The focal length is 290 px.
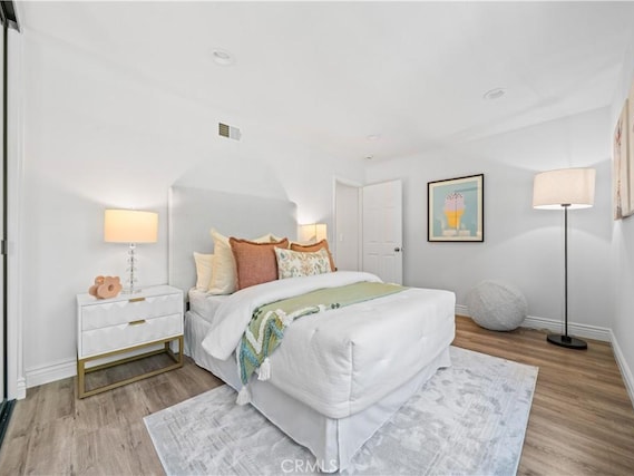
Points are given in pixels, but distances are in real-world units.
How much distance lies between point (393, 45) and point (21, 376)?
339 centimetres

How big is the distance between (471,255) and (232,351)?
334cm

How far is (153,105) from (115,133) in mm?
431

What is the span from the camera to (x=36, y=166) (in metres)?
2.13

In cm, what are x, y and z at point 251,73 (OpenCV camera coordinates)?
(-54, -138, 241)

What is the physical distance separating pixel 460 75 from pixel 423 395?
2.51 m

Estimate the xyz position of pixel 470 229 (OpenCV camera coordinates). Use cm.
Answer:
(210, -12, 380)

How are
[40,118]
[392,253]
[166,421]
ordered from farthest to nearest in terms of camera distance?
[392,253] > [40,118] > [166,421]

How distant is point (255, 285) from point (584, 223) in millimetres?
3509

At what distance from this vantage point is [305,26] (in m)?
1.87

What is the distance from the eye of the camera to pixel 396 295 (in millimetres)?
2128

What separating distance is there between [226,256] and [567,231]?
366 cm

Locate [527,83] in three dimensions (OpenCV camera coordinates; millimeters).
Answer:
(1874, -1375, 2456)

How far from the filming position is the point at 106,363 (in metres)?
2.40

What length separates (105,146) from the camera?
2409mm

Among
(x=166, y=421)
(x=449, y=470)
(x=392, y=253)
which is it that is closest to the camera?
(x=449, y=470)

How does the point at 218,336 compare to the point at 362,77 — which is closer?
the point at 218,336

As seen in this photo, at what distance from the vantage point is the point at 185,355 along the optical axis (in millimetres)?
2630

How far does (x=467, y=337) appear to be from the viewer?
301cm

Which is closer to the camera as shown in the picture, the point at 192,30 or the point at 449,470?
the point at 449,470

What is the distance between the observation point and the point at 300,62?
7.36 ft

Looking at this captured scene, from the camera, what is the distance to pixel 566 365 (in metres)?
2.32
